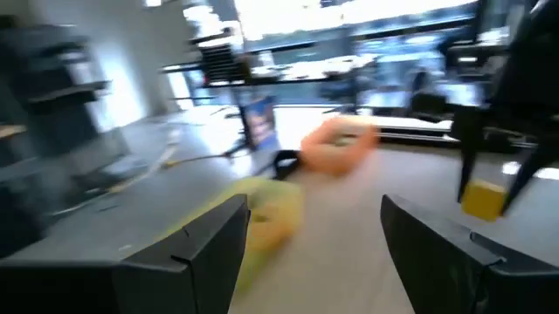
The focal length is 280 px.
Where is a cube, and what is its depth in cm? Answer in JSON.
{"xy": [482, 198], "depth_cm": 26.8}
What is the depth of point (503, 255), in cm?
6.0
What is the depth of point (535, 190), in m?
0.441
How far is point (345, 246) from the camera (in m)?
0.412
